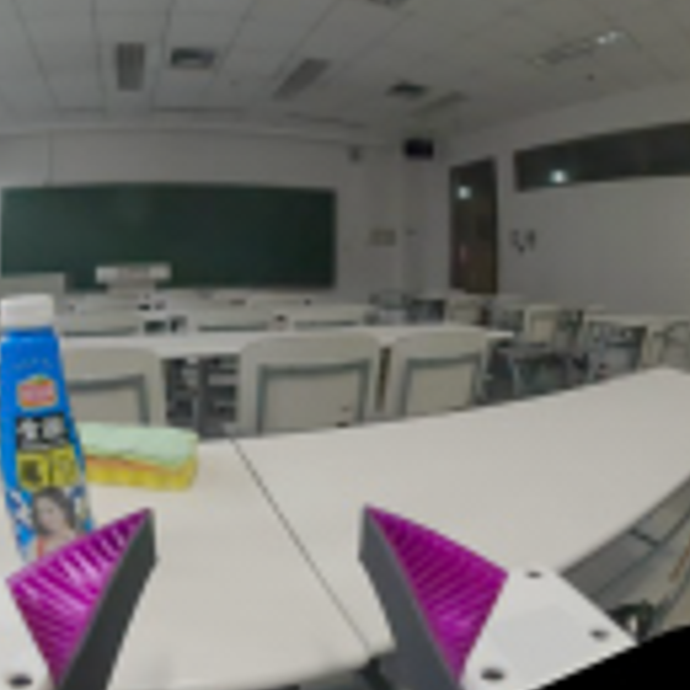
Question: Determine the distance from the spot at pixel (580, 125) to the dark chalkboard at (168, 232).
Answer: 547.2 centimetres

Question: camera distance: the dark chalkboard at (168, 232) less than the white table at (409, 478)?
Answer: nope

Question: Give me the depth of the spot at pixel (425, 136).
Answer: 670.8 centimetres

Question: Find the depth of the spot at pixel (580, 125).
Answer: 456.2 centimetres

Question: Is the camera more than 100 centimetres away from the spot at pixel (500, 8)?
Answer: yep

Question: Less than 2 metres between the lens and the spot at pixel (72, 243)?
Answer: nope

